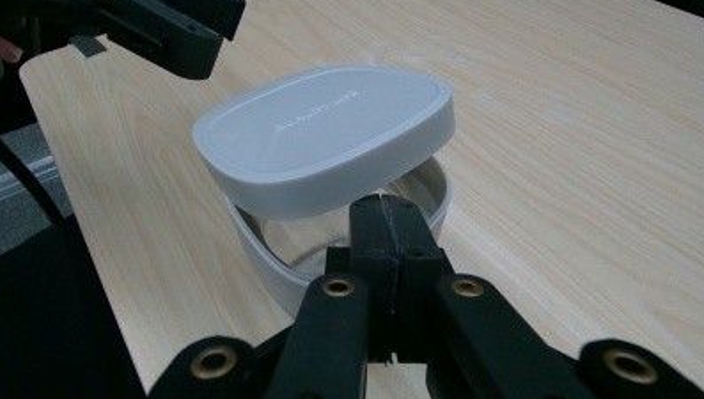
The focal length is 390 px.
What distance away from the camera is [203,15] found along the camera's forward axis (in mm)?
177

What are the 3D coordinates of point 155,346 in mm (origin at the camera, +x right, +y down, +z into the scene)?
(-105, 79, 203)

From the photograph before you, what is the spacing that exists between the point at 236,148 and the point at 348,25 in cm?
33.7

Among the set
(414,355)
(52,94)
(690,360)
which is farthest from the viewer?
(52,94)

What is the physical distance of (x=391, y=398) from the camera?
189 mm

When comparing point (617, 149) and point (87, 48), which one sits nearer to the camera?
point (617, 149)

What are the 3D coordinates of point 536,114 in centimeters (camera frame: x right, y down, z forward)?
(15.1, -7.0, 31.7)

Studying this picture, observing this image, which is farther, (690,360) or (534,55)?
(534,55)

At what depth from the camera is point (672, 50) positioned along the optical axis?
0.373 metres

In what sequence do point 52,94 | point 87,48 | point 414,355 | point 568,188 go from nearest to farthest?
point 414,355 < point 568,188 < point 52,94 < point 87,48

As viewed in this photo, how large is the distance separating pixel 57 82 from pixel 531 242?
1.372 feet

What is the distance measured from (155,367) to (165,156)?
0.156 metres

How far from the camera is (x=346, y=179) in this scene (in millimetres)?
93

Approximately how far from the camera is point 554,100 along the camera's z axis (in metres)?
0.328

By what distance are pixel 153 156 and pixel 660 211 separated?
35.9cm

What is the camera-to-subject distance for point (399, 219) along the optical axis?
9.4cm

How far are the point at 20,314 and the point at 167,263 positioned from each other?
0.513ft

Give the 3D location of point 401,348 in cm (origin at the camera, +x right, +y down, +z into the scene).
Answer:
(1.0, 3.1, 8.0)

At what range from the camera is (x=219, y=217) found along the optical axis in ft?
0.833

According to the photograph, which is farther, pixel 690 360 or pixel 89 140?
pixel 89 140

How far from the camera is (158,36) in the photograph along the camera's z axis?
0.476ft

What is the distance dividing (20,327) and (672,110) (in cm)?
54.0

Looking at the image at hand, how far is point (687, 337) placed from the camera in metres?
0.206
